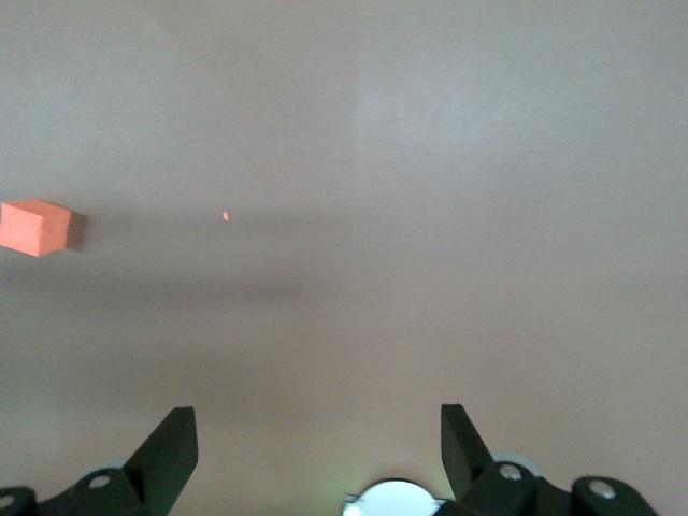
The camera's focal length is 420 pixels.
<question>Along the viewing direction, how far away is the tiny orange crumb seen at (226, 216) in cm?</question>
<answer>63.4</answer>
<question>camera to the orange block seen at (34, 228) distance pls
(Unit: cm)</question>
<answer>59.3</answer>
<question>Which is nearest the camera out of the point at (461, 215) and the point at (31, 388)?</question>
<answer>point at (461, 215)</answer>
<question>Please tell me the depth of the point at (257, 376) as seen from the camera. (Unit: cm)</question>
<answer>69.8</answer>
